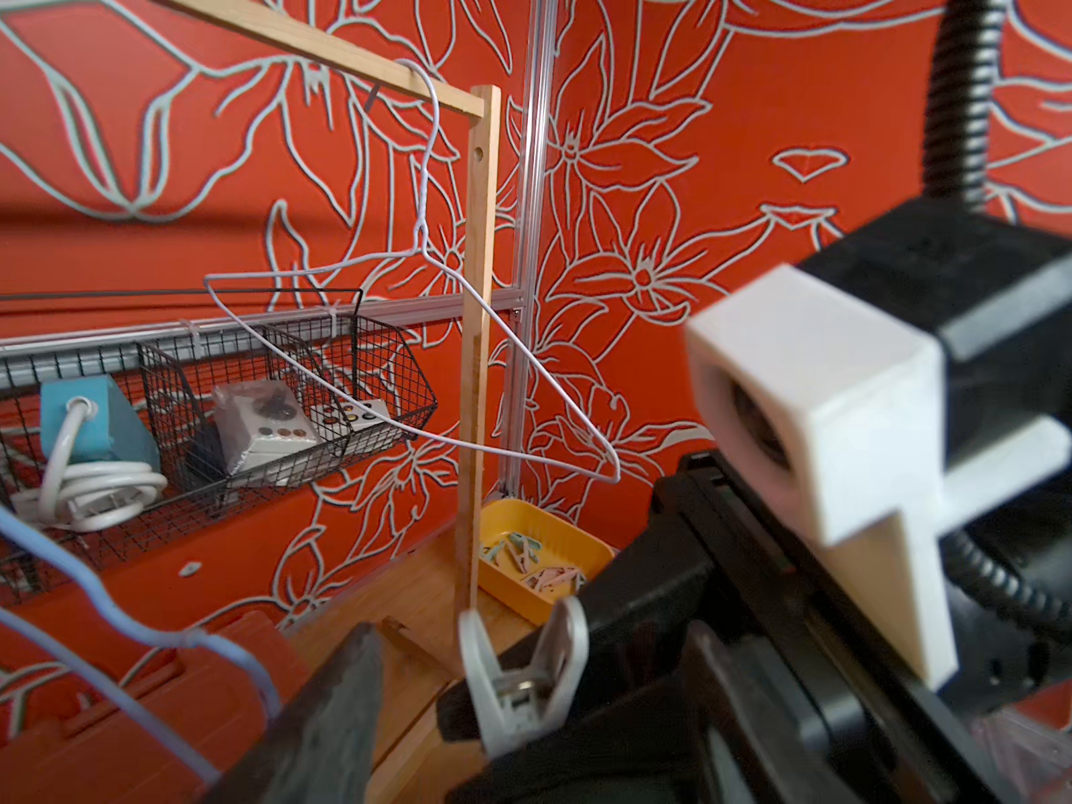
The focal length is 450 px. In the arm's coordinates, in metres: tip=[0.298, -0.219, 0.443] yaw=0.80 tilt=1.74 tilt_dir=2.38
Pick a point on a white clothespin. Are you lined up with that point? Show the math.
White clothespin: pixel (523, 699)
Going straight down, the gripper lands at: (528, 726)
Offset right in the picture ≈ -0.001 m
Offset up in the picture ≈ 0.006 m
Picture right, in the arm's axes = (cos(yaw), sin(yaw)) = (cos(0.80), sin(0.80)) = (0.697, 0.717)
Picture up, in the arm's axes = (-sin(yaw), cos(yaw)) = (-0.717, 0.697)
Move = offset right × picture right + offset up × picture up = -0.001 × (0.697, 0.717) + 0.006 × (-0.717, 0.697) = (-0.005, 0.003) m
Target = tip + move = (0.298, -0.219) + (-0.005, 0.003) = (0.293, -0.216) m
Length of the move = √((-0.005)² + 0.003²) = 0.006 m
Lined up (within 0.02 m)? 0.006 < 0.02, so yes
